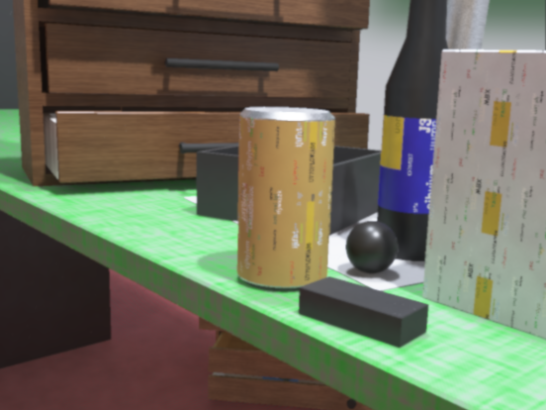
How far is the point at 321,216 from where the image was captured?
44.6 cm

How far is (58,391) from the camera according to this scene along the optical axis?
76.23 inches

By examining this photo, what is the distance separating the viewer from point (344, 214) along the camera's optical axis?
62.3 centimetres

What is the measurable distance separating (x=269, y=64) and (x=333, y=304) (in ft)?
1.69

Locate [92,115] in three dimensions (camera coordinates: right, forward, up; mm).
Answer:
(-201, 740, 100)

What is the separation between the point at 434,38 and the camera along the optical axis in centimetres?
50.0

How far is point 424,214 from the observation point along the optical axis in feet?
1.69

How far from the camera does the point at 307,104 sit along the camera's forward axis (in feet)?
3.04

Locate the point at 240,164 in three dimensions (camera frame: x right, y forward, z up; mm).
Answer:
(-22, 449, 27)

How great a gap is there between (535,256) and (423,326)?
3.06 inches

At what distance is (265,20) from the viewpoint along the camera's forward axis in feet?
2.69

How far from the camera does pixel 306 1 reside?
836 millimetres

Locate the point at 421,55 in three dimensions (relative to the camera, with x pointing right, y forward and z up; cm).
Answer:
(11.5, 49.9, 11.5)

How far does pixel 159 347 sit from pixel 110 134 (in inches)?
63.44

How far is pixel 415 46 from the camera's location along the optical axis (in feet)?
1.65
